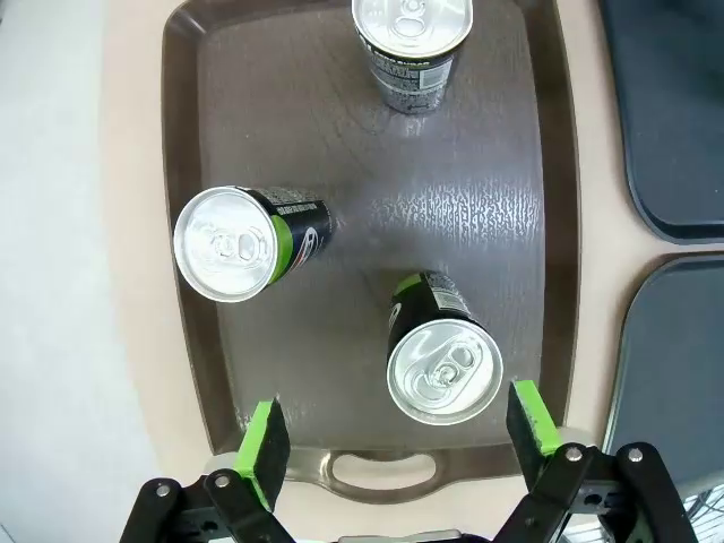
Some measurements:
depth from camera for point (679, 145)
(in cm)
Answer: 24.6 cm
Does point (259, 20) fall at a range of less than 50 cm from the camera? (Y/N)
Answer: Y
Which of the two, point (55, 216) or point (350, 51), is further from the camera?
Answer: point (55, 216)
Please determine how far apart point (75, 421) and point (32, 424) are. (in cm)
Answer: 11.4 cm
